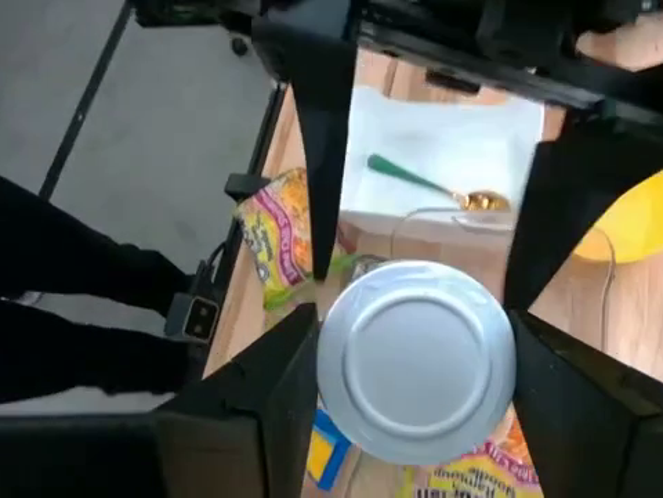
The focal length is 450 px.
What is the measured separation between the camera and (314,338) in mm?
91

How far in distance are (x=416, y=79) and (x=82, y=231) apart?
704 millimetres

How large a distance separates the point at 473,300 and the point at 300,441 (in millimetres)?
45

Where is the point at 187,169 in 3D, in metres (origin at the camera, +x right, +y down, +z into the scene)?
(-0.536, -0.299, 1.741)

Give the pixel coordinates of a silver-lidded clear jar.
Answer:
[413, 363]

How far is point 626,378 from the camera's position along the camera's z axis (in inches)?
2.58

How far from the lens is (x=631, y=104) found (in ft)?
0.470

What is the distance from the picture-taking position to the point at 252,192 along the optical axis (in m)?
0.552

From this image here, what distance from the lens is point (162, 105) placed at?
6.213ft

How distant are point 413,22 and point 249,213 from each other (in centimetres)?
39.4

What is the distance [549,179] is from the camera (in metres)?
0.161

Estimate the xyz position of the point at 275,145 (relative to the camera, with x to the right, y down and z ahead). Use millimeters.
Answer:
(-69, -130, 574)

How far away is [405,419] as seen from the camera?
92 millimetres

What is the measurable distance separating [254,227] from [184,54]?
1.742m

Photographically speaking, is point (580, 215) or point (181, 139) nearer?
point (580, 215)

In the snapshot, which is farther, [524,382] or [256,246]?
[256,246]

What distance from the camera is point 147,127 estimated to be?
1.877 m

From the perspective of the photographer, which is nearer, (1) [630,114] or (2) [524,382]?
(2) [524,382]
